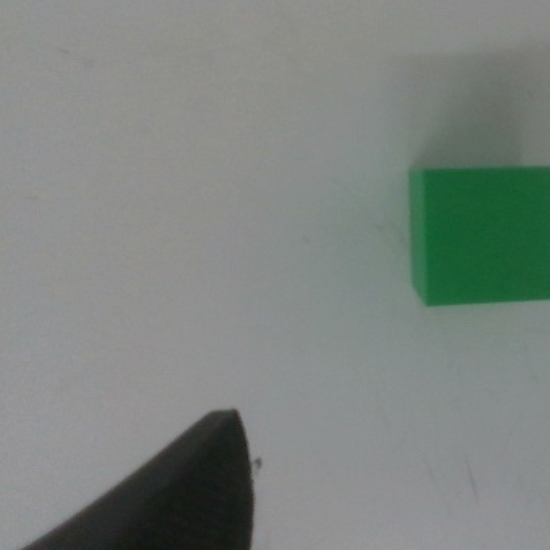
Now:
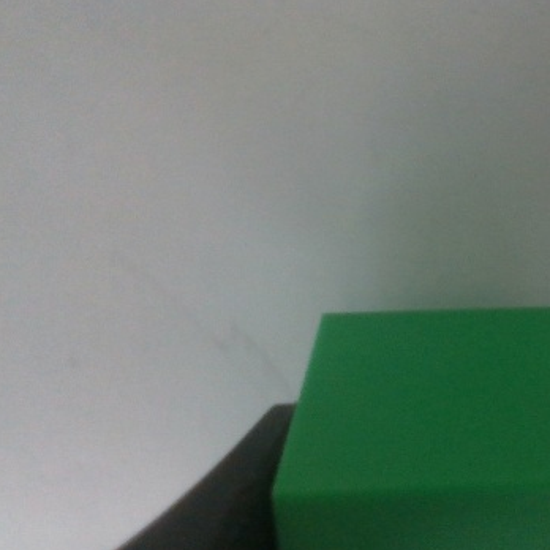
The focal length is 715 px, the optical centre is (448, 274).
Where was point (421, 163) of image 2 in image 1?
[465, 145]
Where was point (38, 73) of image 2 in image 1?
[302, 109]
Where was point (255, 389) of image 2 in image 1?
[388, 266]
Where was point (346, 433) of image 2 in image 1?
[458, 216]
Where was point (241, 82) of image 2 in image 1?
[387, 111]
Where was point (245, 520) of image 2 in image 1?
on the gripper
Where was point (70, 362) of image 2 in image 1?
[299, 253]
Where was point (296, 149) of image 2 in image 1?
[410, 140]
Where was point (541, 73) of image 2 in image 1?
[515, 103]
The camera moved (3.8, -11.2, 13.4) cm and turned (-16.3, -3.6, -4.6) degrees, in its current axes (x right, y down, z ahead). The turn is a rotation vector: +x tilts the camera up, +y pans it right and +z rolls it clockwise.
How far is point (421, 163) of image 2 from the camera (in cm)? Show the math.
Match in image 1: (465, 145)
Lens distortion: small
Without the rotation = (465, 145) rotated by (16.3, 3.6, 4.6) degrees = (534, -80)
Shift in y = -80 - 163 = -243 px
Pixels from centre = -80 - 274 = -354 px
Depth = (focal length * move down - pixels from centre * move ahead) / shift = (715 * (-11.2) - (-354) * 13.4) / (-243) = (-8008 - (-4743.6)) / (-243) = -3264.4 / (-243) = 13.4 cm
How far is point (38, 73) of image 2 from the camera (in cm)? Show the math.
Match in image 1: (302, 109)
Lens distortion: small
Without the rotation = (302, 109) rotated by (16.3, 3.6, 4.6) degrees = (358, -135)
Shift in x = 358 - 38 = 320 px
Pixels from centre = 358 - 448 = -90 px
Depth = (focal length * move right - pixels from centre * move ahead) / shift = (715 * 3.8 - (-90) * 13.4) / 320 = (2717 - (-1206)) / 320 = 3923 / 320 = 12.3 cm
